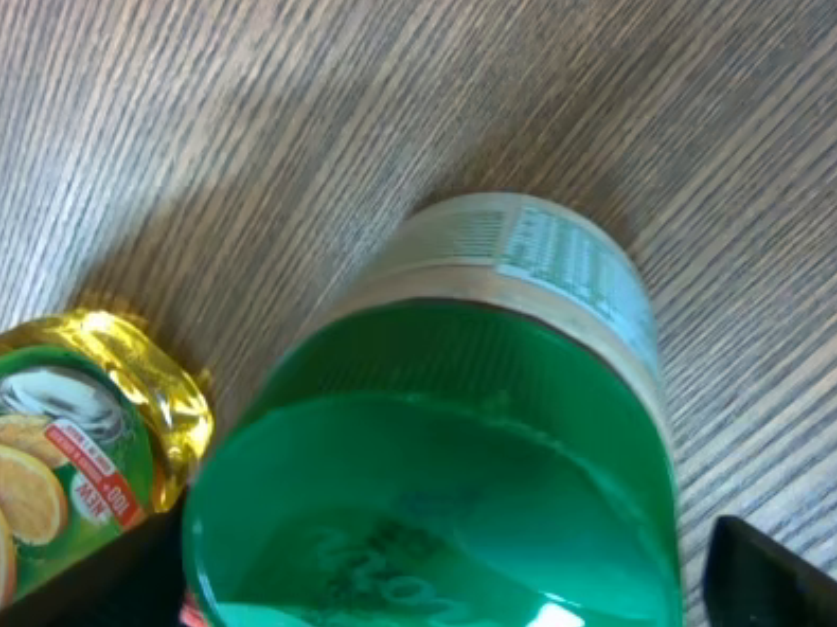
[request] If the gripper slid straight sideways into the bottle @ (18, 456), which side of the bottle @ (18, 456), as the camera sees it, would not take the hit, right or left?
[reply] left
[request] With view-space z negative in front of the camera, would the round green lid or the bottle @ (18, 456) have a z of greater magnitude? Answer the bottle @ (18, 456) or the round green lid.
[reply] the bottle
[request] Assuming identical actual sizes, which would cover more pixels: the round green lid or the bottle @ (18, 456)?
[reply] the round green lid
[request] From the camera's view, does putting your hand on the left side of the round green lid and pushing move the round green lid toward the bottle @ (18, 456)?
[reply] no
